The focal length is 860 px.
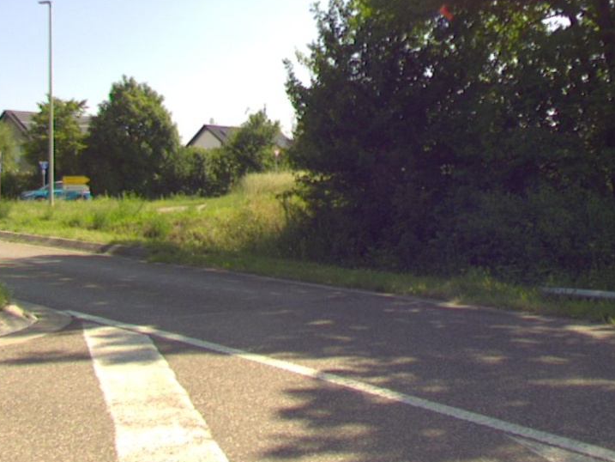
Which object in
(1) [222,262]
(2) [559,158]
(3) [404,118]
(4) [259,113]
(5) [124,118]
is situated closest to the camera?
(1) [222,262]

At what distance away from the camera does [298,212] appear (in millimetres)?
19828

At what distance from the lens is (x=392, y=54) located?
17.5 metres

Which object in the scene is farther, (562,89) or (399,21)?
(399,21)

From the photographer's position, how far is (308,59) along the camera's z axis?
1952cm

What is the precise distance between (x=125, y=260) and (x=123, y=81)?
5170 cm

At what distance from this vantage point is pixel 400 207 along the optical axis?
1708 centimetres

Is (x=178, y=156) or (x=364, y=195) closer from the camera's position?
(x=364, y=195)

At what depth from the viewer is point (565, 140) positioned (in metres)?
15.0

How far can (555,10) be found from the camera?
1685 centimetres

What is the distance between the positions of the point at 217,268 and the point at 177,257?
1.67 meters

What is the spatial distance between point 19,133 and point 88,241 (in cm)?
6368

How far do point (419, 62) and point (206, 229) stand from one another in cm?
683

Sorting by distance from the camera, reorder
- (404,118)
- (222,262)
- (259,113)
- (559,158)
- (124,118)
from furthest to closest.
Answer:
(259,113) > (124,118) > (404,118) > (559,158) > (222,262)

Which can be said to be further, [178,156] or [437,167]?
[178,156]

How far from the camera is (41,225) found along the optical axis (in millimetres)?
20490

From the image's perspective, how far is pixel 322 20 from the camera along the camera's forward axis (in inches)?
708

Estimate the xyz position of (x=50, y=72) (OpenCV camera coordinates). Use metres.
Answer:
(-10.25, -6.19, 34.23)

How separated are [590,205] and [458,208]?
3081 millimetres

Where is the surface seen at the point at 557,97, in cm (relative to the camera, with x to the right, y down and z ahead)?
(457, -236, 1533)

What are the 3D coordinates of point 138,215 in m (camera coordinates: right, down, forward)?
(-4.41, -0.40, 22.74)

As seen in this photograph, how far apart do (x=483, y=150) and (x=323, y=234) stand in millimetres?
4177

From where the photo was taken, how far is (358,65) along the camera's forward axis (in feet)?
59.6
